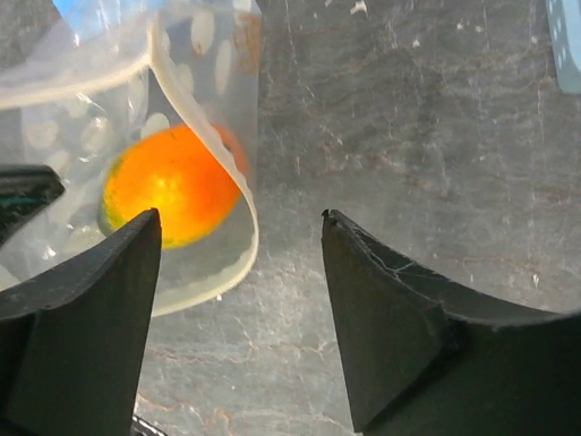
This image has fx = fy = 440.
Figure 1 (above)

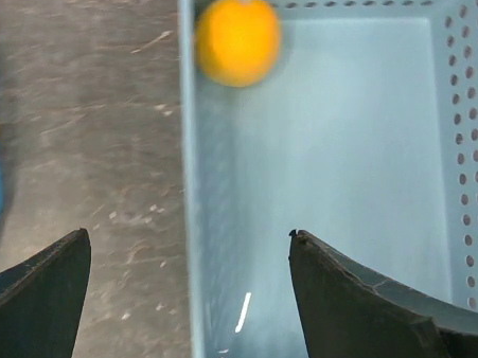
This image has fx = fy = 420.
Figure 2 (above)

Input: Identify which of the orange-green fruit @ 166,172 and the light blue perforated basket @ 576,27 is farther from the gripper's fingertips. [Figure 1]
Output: the light blue perforated basket
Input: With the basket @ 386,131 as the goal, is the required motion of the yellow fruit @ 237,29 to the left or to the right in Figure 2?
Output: right
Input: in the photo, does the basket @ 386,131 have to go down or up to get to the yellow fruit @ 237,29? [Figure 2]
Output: up
